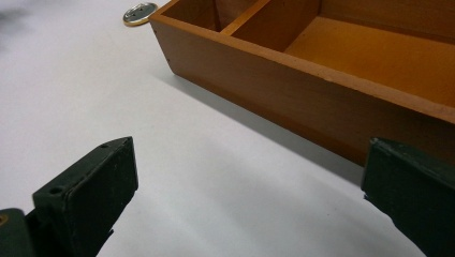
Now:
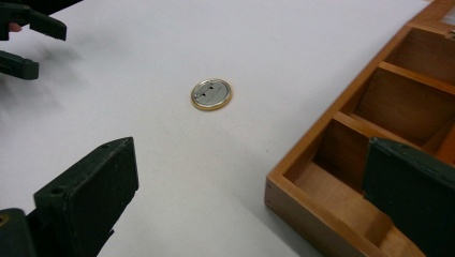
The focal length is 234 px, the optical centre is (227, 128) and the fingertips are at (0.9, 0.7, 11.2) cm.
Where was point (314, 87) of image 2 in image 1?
out of view
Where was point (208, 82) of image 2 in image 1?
[139, 6]
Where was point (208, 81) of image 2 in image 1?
[139, 5]
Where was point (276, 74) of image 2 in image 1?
out of view
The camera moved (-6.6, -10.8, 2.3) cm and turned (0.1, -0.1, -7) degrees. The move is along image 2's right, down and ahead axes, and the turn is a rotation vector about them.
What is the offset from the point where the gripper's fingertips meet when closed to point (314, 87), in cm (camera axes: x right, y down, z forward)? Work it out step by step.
Same point in image 1: out of view, so can't triangulate
Depth ≈ 23.7 cm
Right of the camera = (x − centre x) × depth ÷ focal length = (314 − 227) × 23.7 ÷ 234 = 8.8 cm
Down from the camera = (y − centre y) × depth ÷ focal length = (87 − 128) × 23.7 ÷ 234 = -4.2 cm
Offset = (right, down, depth) − fingertips = (8.8, -4.2, 23.7) − (0.9, 0.7, 11.2) = (7.9, -4.9, 12.5) cm
Between the fingers? no
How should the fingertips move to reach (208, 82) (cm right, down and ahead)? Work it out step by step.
Same point in image 1: (139, 6)
Lens distortion: small
Corrected for the turn = (139, 6) rotated by (-0.1, 0.1, 7) degrees = (155, -3)
Disparity in y = -3 − 82 = -85 px
Pixels from centre = -3 − 128 = -131 px
Depth = (focal length × move down − pixels from centre × move ahead) ÷ disparity = (234 × (-10.8) − (-131) × 2.3) ÷ (-85) = (-2527.2 − (-301.3)) ÷ (-85) = -2225.9 ÷ (-85) = 26.2 cm
Right of the camera = (x − centre x) × depth ÷ focal length = (208 − 227) × 26.2 ÷ 234 = -2.1 cm
Down from the camera = (y − centre y) × depth ÷ focal length = (82 − 128) × 26.2 ÷ 234 = -5.2 cm
Offset = (right, down, depth) − fingertips = (-2.1, -5.2, 26.2) − (0.9, 0.7, 11.2) = (-3.0, -5.9, 15.0) cm
Between the fingers? no
